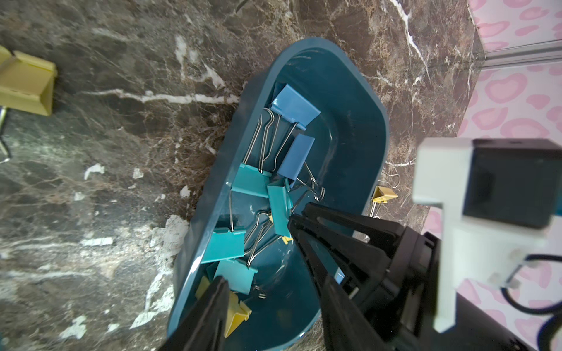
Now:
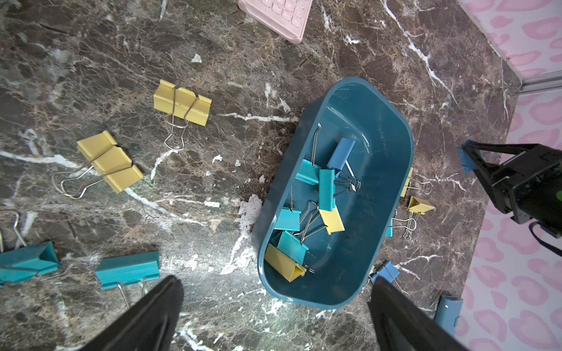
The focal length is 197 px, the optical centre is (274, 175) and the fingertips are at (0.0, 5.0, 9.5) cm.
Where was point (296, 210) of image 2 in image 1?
[239, 230]
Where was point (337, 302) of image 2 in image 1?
[289, 338]
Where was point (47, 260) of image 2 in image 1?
out of view
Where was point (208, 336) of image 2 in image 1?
out of view
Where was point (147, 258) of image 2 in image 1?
out of view
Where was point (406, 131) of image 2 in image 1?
[382, 118]
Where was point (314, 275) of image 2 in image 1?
[264, 301]
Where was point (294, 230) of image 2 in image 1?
[234, 257]
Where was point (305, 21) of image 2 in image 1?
out of view
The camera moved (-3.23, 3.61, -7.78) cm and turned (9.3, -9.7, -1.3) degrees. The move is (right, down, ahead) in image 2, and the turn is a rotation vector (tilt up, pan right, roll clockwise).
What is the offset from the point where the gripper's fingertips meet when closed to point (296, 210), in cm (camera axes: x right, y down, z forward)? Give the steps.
Same point in image 1: (239, 230)
Lens distortion: small
With the camera's turn undone = (239, 230) rotated by (-9.3, 9.7, 1.3) degrees = (270, 265)
Disparity in y = 265 - 210 = 55 px
Pixels from centre = 265 - 175 = 90 px
Depth = (focal length * move down - pixels from centre * move ahead) / disparity = (197 * 3.61 - 90 * (-7.78)) / 55 = (711.17 - (-700.2)) / 55 = 1411.37 / 55 = 25.7 cm
Right of the camera ~ 2.9 cm
Down from the camera ~ 4.4 cm
Offset = (right, down, depth) - fingertips = (2.9, 4.4, 25.7) - (0.0, 5.0, 9.5) = (2.9, -0.6, 16.2) cm
If I closed now, would that point be between the fingertips? no
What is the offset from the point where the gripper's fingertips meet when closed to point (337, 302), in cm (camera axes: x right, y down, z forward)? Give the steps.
Same point in image 1: (289, 338)
Lens distortion: small
With the camera's turn undone = (289, 338) rotated by (-9.3, 9.7, 1.3) degrees = (324, 408)
Disparity in y = 408 - 302 = 106 px
Pixels from centre = 408 - 175 = 233 px
Depth = (focal length * move down - pixels from centre * move ahead) / disparity = (197 * 3.61 - 233 * (-7.78)) / 106 = (711.17 - (-1812.74)) / 106 = 2523.91 / 106 = 23.8 cm
Right of the camera ~ 7.6 cm
Down from the camera ~ 14.5 cm
Offset = (right, down, depth) - fingertips = (7.6, 14.5, 23.8) - (0.0, 5.0, 9.5) = (7.6, 9.5, 14.3) cm
If I closed now, would that point be between the fingertips? no
